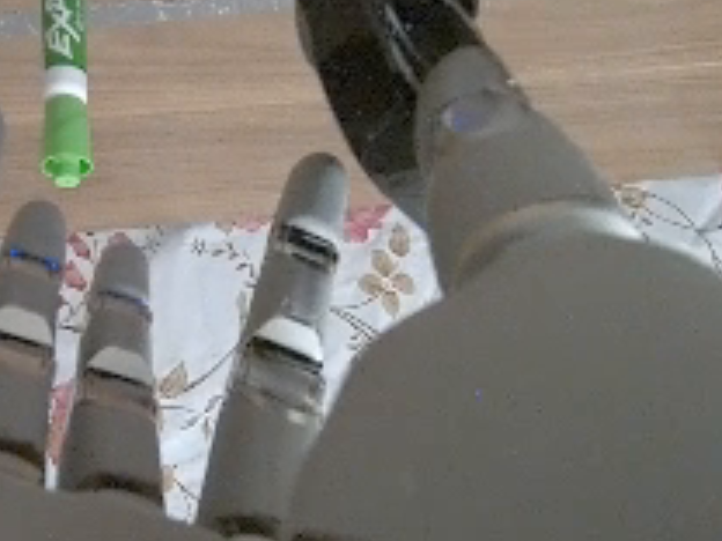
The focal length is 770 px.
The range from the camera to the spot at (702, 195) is 72.8 centimeters.
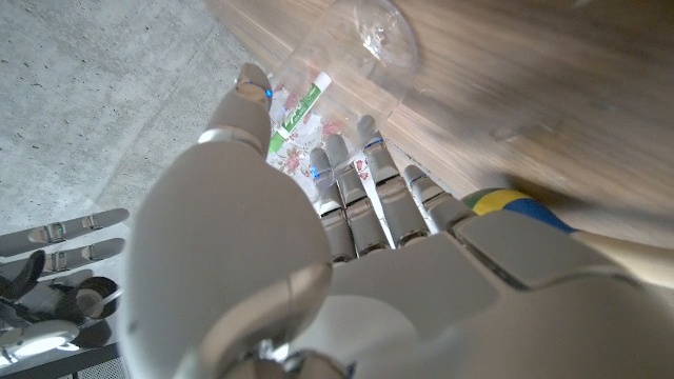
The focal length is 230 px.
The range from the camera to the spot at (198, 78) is 76.0 centimeters.
